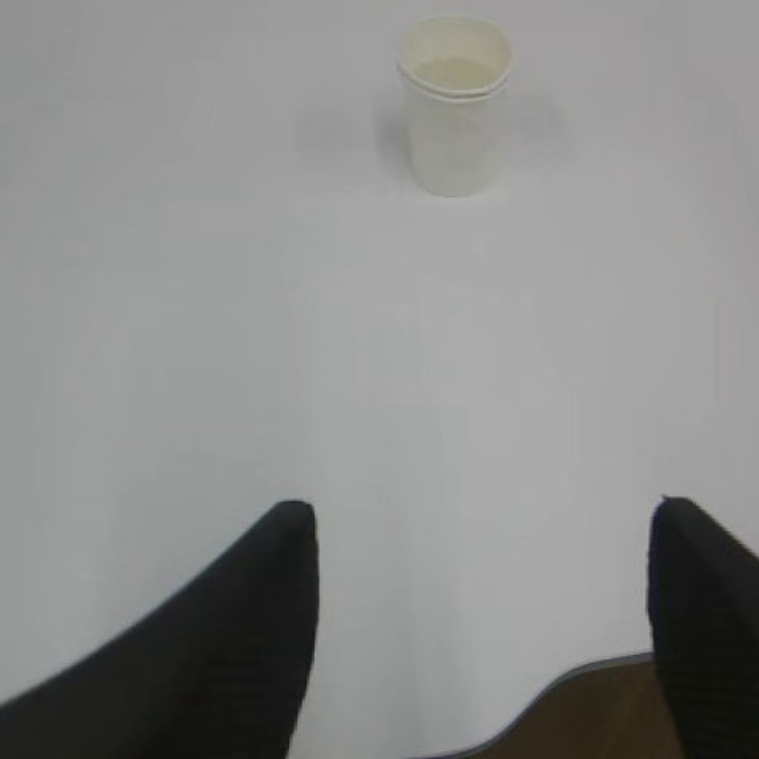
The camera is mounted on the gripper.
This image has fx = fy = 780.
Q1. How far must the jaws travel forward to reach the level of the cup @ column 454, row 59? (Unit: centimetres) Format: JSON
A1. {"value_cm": 41.9}

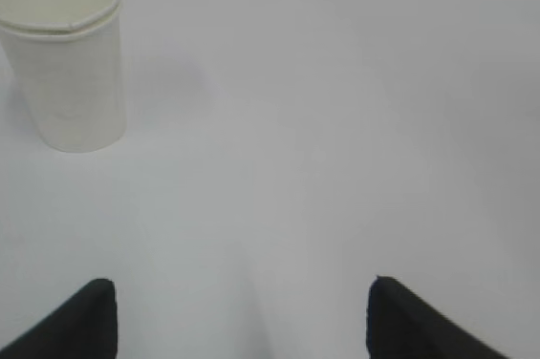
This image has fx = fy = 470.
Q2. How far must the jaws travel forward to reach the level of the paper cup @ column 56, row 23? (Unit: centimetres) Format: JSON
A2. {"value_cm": 13.4}

